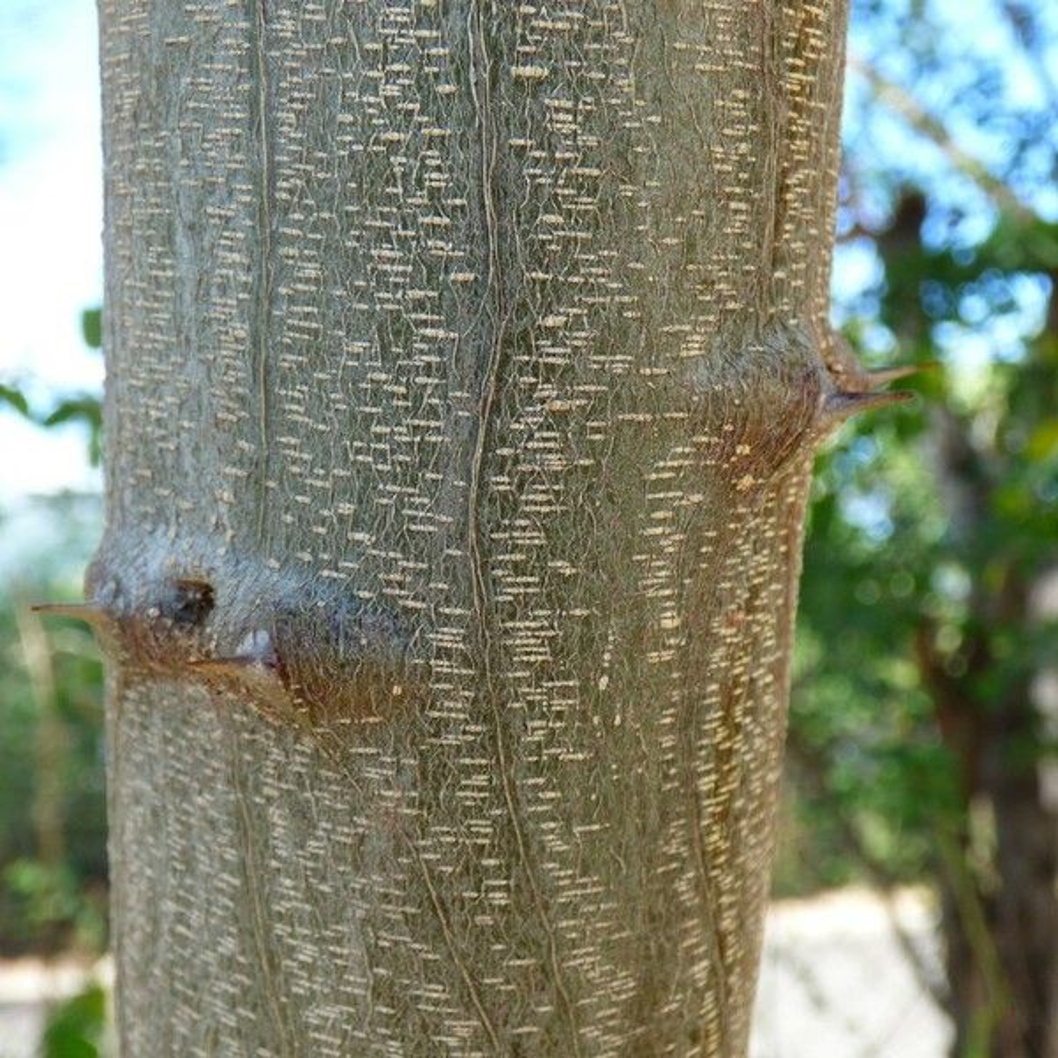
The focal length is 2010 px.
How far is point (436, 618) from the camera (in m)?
0.266
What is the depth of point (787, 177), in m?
0.278
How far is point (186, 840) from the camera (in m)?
0.287
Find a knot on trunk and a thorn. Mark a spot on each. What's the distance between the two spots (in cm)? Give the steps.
Knot on trunk: pixel (247, 632), depth ≈ 26.5 cm
Thorn: pixel (857, 404), depth ≈ 28.6 cm
Offset across the image ≈ 9.0 cm
Depth offset = 28.6 - 26.5 = 2.1 cm
Total distance = sqrt(offset across the image^2 + depth offset^2) = sqrt(9.0^2 + 2.1^2) = 9.2 cm
